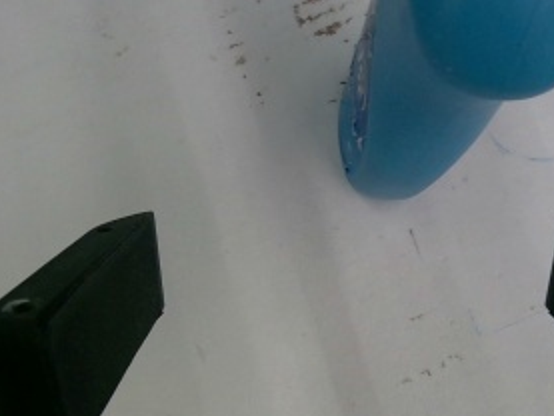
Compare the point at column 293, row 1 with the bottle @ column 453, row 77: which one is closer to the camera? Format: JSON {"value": "bottle @ column 453, row 77"}
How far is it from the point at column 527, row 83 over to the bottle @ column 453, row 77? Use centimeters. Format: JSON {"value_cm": 1.6}
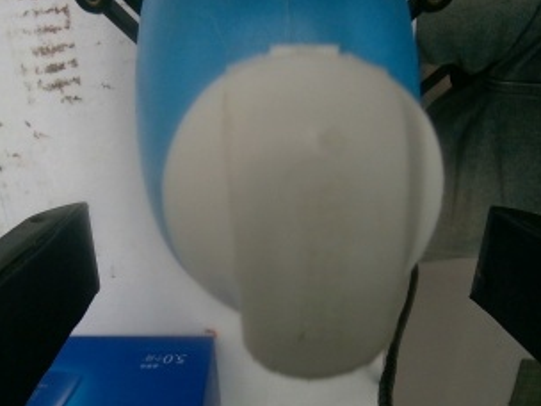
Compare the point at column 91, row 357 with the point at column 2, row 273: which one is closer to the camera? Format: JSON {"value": "point at column 2, row 273"}
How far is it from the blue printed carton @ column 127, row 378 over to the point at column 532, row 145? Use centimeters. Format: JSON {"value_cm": 43.5}
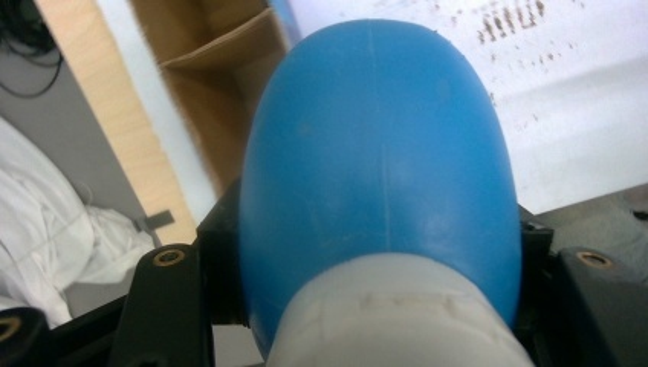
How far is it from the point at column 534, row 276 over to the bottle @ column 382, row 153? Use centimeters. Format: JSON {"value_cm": 4.7}
